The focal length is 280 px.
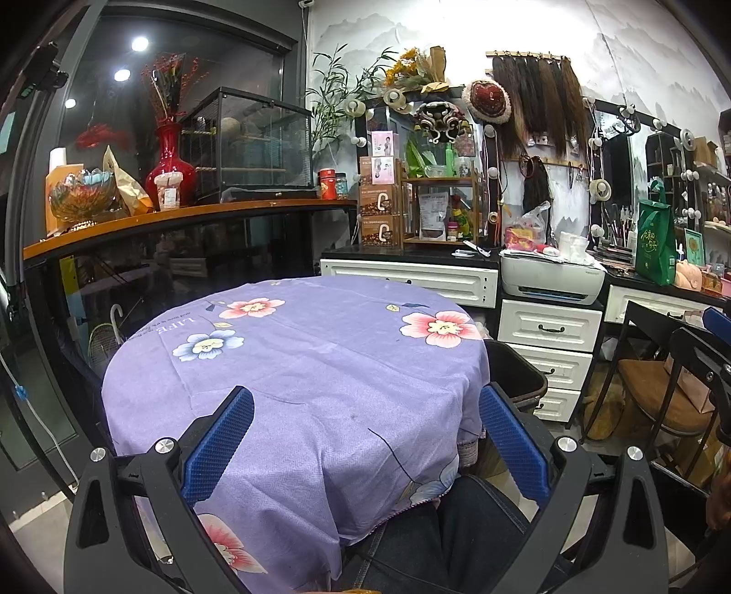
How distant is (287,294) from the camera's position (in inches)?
29.40

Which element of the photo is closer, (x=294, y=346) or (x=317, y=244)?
(x=294, y=346)

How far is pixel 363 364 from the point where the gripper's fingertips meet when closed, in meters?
0.263

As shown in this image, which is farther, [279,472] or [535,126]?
[535,126]

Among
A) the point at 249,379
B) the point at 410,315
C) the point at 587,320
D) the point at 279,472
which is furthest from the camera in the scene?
the point at 587,320

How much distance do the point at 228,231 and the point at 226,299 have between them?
4.799ft

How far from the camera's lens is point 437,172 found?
3.881 feet

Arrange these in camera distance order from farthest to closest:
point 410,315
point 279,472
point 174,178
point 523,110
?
point 523,110, point 174,178, point 410,315, point 279,472

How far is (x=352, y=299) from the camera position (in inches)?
26.96

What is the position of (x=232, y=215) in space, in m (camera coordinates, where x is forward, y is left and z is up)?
(0.897, 0.487, 0.327)

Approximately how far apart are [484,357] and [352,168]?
1423 mm

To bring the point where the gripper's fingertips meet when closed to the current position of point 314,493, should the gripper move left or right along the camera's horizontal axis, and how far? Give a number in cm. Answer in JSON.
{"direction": "left", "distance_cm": 4.7}

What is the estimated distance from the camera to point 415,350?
42.6cm

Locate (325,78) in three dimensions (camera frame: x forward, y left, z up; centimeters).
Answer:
(130.1, 25.5, 140.9)

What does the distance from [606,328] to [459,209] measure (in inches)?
33.36

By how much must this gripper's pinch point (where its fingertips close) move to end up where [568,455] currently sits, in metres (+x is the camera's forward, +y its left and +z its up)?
(-0.074, -0.058, -0.009)

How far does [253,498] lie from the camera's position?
0.196m

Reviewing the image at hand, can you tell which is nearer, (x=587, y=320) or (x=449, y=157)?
(x=587, y=320)

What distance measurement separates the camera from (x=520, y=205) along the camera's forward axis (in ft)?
3.817

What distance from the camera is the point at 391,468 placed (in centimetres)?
24.5

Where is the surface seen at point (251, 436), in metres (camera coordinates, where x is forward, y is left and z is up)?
(0.252, 0.120, -0.136)

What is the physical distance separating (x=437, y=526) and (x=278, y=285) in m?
0.764

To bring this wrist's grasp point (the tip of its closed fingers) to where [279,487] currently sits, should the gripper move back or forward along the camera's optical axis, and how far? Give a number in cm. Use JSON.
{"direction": "forward", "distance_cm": 7.5}

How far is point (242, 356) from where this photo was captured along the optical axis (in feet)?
1.370

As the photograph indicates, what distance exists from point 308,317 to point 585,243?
0.958m

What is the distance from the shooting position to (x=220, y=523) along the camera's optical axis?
0.573ft

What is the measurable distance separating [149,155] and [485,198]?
5.406 ft
